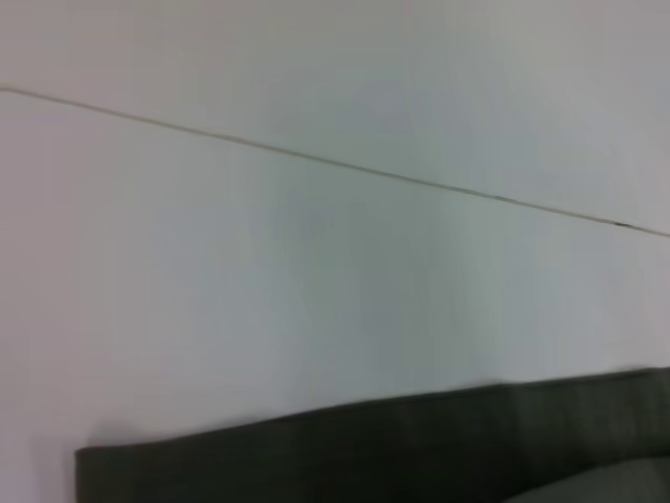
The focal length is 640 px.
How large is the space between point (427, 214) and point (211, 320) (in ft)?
0.482

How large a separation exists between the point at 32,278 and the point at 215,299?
0.069 metres

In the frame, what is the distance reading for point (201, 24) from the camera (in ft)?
1.124

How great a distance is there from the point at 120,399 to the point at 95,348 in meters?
0.021

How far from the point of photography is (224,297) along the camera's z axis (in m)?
0.270

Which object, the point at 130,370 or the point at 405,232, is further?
the point at 405,232

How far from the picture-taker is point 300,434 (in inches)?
9.98

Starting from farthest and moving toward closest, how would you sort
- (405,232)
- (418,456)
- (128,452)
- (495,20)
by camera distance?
(495,20), (405,232), (418,456), (128,452)

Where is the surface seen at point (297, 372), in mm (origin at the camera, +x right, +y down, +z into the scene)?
(-13, 49, 268)

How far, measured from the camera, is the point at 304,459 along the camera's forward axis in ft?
0.818

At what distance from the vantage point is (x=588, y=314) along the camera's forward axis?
37.7 cm

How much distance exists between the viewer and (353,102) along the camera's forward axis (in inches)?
14.62

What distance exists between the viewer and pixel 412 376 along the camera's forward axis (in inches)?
11.58

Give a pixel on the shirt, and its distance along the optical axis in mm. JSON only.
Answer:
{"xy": [419, 445], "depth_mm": 277}

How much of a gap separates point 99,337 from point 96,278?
0.025 metres

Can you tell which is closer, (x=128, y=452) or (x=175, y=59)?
(x=128, y=452)

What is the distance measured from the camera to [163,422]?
0.234 meters

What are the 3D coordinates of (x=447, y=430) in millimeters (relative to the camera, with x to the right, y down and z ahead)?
(54, 78, 287)
